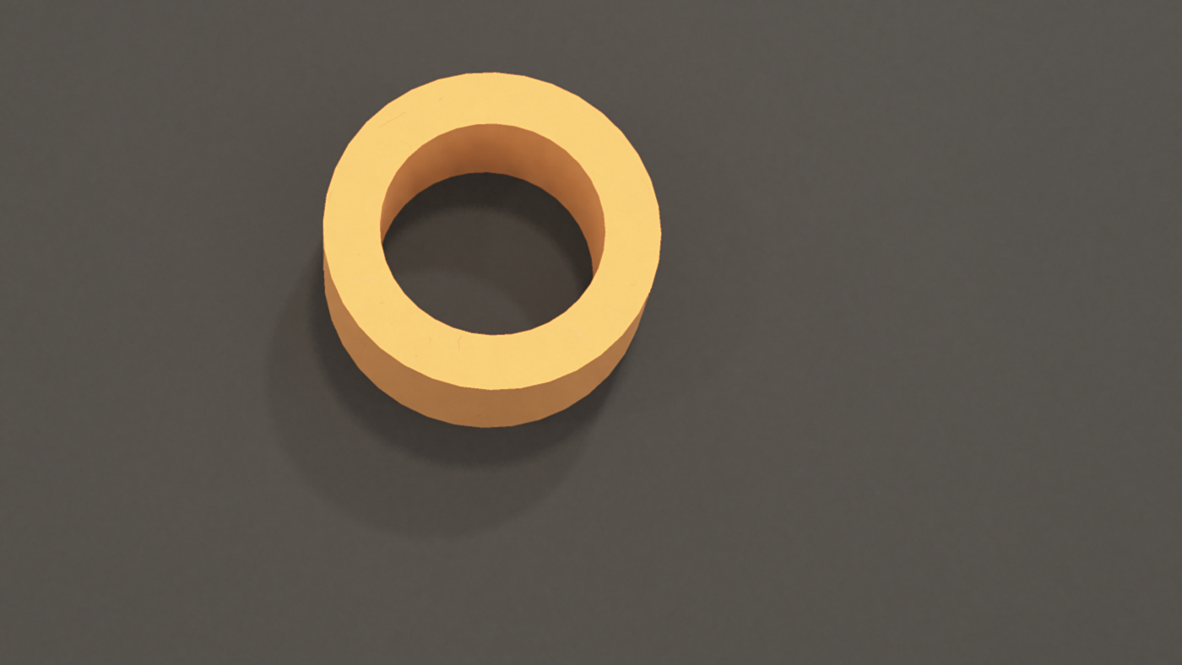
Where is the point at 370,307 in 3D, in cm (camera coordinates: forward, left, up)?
(37.1, 3.1, 0.3)

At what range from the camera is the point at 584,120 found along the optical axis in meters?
0.383

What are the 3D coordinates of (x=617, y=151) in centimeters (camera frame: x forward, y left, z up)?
(38.2, -0.4, 2.6)

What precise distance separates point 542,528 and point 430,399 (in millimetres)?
25

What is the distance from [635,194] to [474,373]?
0.117 ft

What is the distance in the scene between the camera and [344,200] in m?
0.375

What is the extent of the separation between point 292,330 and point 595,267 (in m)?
0.045

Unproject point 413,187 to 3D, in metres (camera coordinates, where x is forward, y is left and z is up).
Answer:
(0.393, 0.026, 0.021)

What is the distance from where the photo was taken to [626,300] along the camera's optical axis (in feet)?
1.229

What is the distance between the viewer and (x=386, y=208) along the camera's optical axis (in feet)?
1.259

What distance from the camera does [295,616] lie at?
1.232ft

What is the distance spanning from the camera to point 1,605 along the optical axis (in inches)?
14.66

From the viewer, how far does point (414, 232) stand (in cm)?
39.5

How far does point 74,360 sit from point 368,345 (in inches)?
1.76

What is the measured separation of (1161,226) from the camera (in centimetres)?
40.7

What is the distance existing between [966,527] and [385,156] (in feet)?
0.329

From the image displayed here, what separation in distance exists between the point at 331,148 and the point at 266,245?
0.018 m

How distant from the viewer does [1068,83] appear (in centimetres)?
41.3
